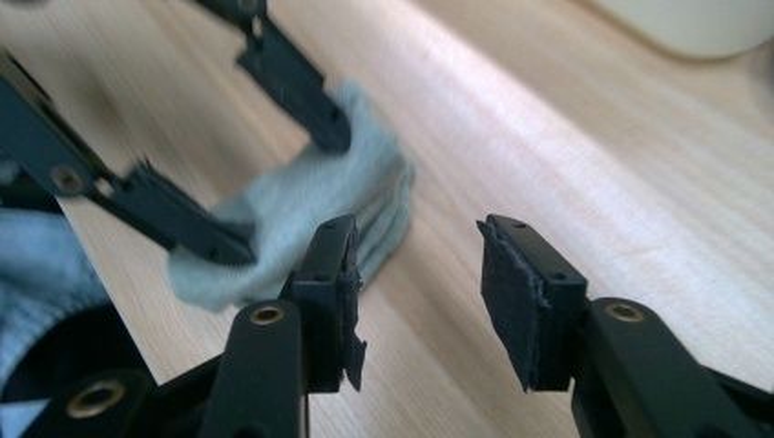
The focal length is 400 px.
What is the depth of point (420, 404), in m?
0.126
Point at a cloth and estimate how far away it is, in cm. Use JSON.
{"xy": [329, 187], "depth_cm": 11.1}
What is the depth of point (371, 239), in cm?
13.9
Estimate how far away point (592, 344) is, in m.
0.063
